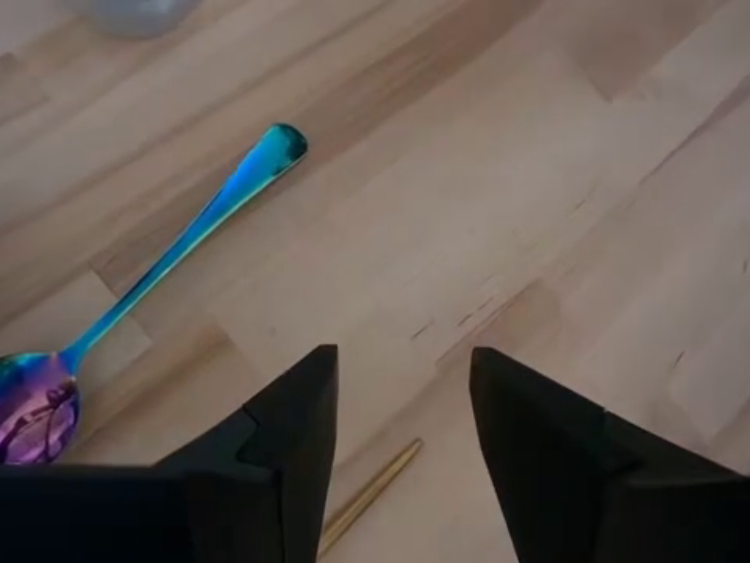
(1) Seen from the wrist camera, is moving the loose rainbow spoon at (121, 305) toward the gold spoon handle at (371, 498) a move to the right or to the left? Format: JSON
Solution: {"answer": "right"}
(2) With a forward move of 7 in, do the fingertips end up short of where they'd be level with the gold spoon handle at (371, 498)? Format: JSON
Solution: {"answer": false}
(3) In the image, should the loose rainbow spoon at (121, 305) move up or down to reach the gold spoon handle at (371, 498)? Format: JSON
Solution: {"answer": "down"}
